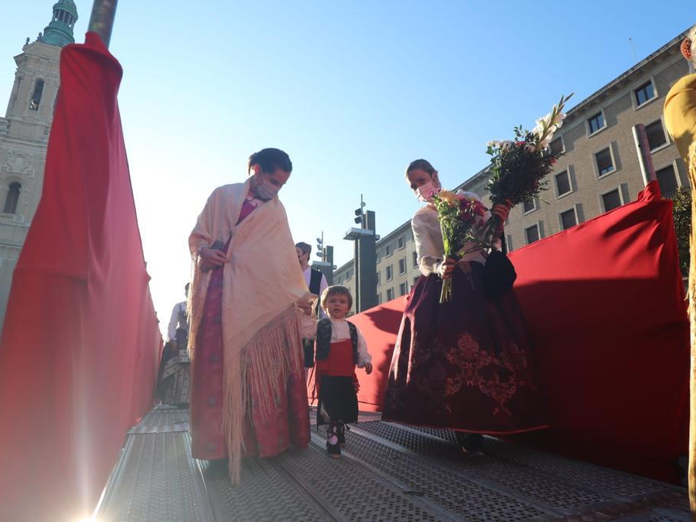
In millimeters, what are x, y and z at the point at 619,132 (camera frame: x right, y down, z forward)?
(14486, -6820, 21361)

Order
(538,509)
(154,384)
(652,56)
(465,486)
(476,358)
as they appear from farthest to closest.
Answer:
1. (652,56)
2. (154,384)
3. (476,358)
4. (465,486)
5. (538,509)

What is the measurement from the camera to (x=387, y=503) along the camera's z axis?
1693mm

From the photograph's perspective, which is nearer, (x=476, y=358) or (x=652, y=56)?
(x=476, y=358)

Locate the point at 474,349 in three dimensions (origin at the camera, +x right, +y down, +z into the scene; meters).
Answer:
(0.80, 0.56, 2.55)

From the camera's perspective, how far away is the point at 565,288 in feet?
8.63

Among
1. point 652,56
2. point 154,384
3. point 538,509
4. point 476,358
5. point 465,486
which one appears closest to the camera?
point 538,509

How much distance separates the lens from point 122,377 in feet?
8.06

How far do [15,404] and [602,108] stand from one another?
27.8 meters

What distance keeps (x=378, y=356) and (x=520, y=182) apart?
3102mm

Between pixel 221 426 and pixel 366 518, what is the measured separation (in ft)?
3.84

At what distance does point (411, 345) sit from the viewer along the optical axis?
2.83 meters

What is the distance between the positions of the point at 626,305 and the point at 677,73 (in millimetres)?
23700

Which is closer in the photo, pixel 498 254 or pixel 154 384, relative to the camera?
pixel 498 254

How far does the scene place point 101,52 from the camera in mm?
1333

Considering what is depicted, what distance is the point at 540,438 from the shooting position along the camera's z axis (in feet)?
8.76

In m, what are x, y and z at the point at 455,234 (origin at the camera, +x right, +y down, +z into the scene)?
(0.71, -0.17, 2.70)

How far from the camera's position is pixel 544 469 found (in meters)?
2.13

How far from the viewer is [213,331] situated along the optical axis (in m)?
2.65

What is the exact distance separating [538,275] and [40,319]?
281 cm

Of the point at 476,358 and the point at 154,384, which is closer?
the point at 476,358

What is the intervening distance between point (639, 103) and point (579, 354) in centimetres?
2447

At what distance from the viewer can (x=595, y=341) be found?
2385mm
